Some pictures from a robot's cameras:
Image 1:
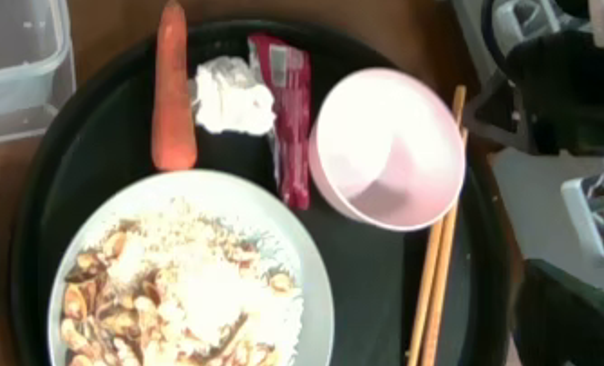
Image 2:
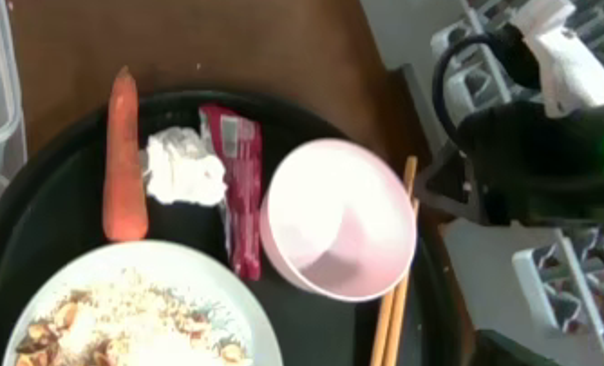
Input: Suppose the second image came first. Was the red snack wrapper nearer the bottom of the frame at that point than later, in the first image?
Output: yes
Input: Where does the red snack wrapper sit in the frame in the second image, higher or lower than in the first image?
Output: lower
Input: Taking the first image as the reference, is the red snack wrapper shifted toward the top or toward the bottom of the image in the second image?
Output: toward the bottom
